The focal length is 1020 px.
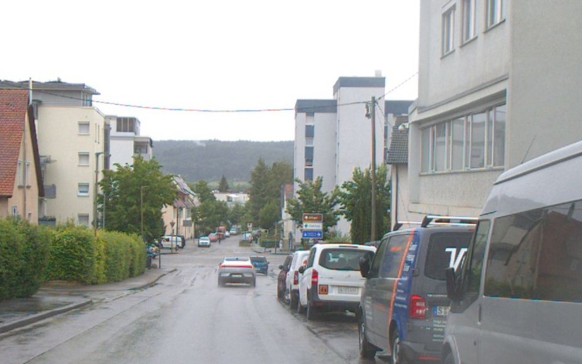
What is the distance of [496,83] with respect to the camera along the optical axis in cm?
3026

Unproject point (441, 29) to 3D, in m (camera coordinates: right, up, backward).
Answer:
(5.73, 5.54, -40.21)

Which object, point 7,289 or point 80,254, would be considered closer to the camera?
point 7,289

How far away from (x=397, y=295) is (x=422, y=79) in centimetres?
2931

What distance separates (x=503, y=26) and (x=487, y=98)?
7.17ft

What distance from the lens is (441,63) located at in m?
40.1

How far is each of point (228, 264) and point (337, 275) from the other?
27317 millimetres

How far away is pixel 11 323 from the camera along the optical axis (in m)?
20.9

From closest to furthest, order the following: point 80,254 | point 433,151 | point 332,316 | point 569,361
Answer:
point 569,361 → point 332,316 → point 433,151 → point 80,254

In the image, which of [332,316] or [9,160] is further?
[9,160]

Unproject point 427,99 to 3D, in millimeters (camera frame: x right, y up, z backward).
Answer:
(5468, 3134, -42027)

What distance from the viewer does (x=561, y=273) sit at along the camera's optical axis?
6.04 metres

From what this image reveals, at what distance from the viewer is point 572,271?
6.23 meters

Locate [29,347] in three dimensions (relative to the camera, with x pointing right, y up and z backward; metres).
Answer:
(-4.40, -2.65, -16.83)

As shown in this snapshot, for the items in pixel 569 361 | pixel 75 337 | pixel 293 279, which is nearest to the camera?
pixel 569 361

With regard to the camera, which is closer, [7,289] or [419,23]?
[7,289]

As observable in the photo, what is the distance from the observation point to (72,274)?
152 feet

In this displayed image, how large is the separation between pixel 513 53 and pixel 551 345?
22.7 metres

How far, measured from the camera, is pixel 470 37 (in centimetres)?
3648

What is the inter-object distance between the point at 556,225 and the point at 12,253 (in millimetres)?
23363

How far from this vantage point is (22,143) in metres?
50.2

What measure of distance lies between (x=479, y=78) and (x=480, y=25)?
1.60 meters

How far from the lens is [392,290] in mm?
12665
